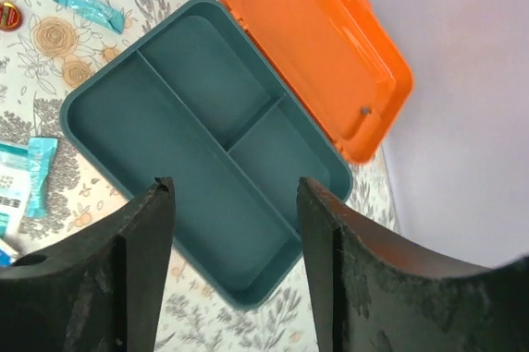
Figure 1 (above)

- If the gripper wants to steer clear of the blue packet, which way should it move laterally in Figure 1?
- Right.
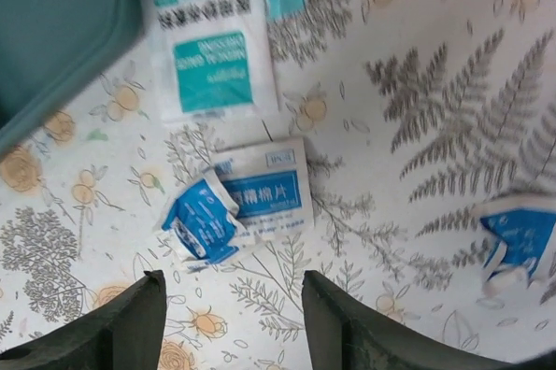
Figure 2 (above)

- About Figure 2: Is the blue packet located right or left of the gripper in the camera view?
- Right.
